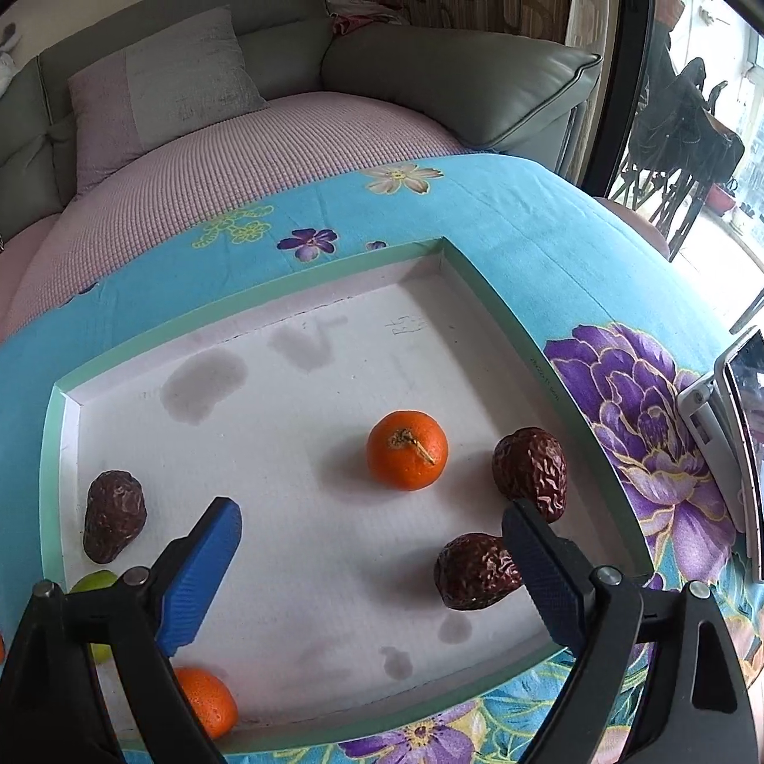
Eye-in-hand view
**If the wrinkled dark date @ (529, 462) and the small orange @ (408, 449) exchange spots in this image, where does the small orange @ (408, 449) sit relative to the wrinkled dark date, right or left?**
right

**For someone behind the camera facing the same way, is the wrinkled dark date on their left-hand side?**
no

